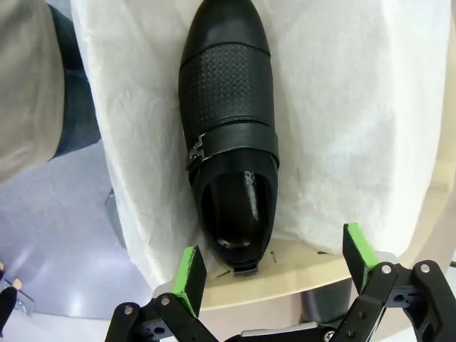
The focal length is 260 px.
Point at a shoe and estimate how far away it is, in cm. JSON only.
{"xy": [225, 75], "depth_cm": 19.4}
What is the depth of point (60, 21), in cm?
33.4
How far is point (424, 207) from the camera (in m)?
0.281
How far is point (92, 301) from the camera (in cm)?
158.2
